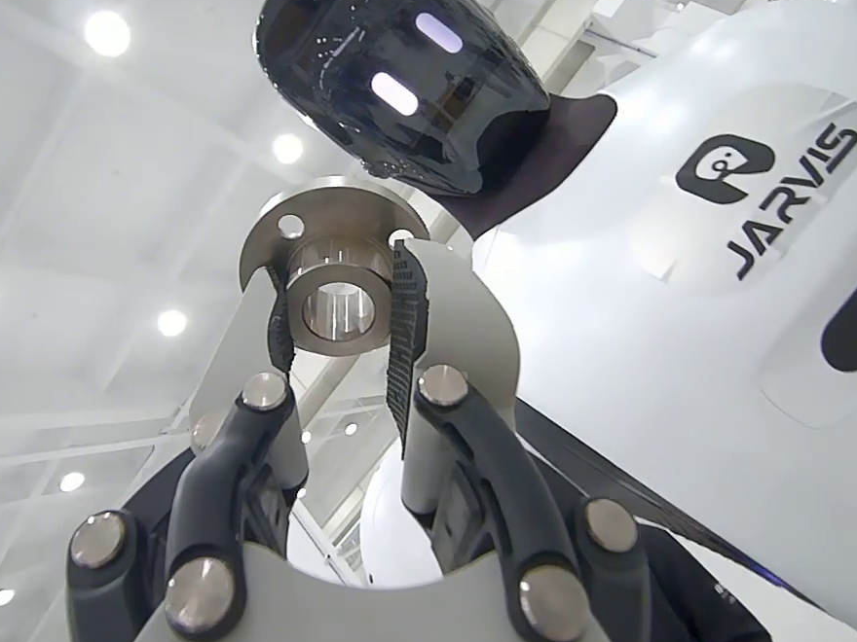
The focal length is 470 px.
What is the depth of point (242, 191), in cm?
419.0
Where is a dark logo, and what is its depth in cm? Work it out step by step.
Position in the image: (725, 156)
Edge pixels: (699, 197), (750, 140)
Size in pixels = sqrt((750 - 699)^2 + (197 - 140)^2) = 76 px
True size ≈ 3.1 cm
Depth = focal length * true size / size in pixels = 470 * 3.1 / 76 = 19.2 cm
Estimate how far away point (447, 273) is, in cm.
10.9
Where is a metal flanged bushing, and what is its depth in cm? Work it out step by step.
Position in the image: (322, 237)
Edge pixels: (249, 233), (389, 286)
Size in pixels = sqrt((389 - 249)^2 + (286 - 233)^2) = 150 px
True size ≈ 4.1 cm
Depth = focal length * true size / size in pixels = 470 * 4.1 / 150 = 12.8 cm
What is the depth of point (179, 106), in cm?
351.3
